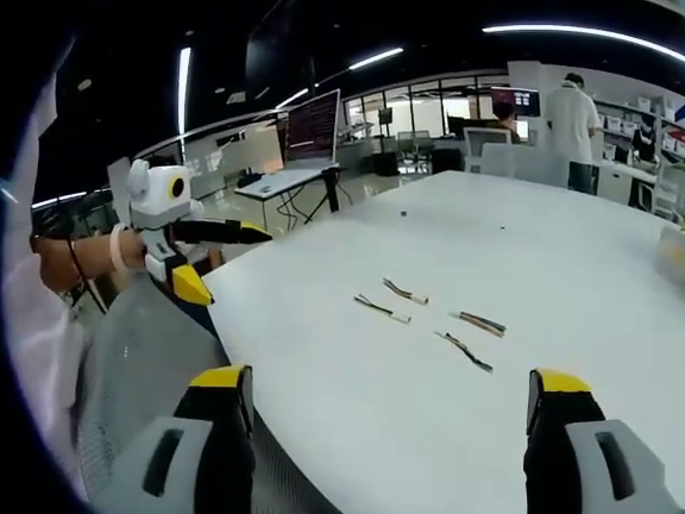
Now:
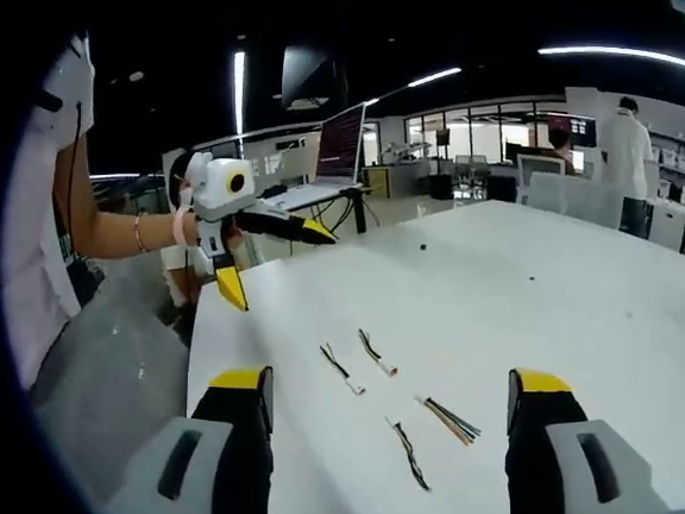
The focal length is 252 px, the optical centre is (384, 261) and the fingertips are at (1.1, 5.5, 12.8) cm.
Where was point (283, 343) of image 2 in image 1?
[315, 301]
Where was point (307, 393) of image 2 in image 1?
[361, 333]
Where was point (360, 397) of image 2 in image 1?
[409, 324]
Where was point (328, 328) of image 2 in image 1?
[354, 283]
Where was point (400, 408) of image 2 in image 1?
[443, 323]
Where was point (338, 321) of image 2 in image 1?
[359, 276]
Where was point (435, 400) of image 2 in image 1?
[467, 312]
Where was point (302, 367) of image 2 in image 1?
[343, 315]
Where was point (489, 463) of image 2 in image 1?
[520, 347]
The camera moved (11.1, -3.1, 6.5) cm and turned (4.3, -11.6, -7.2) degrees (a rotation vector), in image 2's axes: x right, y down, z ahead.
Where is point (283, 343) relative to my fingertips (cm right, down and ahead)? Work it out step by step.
Match in image 1: (315, 301)
Lens distortion: too large to triangulate
Estimated depth ≈ 33.3 cm
Right of the camera ≈ -14.7 cm
Down from the camera ≈ 11.9 cm
Offset = (right, down, depth) - fingertips = (-14.7, 11.9, 33.3) - (1.1, 5.5, 12.8) = (-15.8, 6.4, 20.5) cm
Would closing now pinch that exact spot? no
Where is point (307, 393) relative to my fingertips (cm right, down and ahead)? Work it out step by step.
Match in image 1: (361, 333)
Lens distortion: too large to triangulate
Estimated depth ≈ 24.9 cm
Right of the camera ≈ -8.8 cm
Down from the camera ≈ 15.0 cm
Offset = (right, down, depth) - fingertips = (-8.8, 15.0, 24.9) - (1.1, 5.5, 12.8) = (-9.9, 9.5, 12.1) cm
Would closing now pinch that exact spot? no
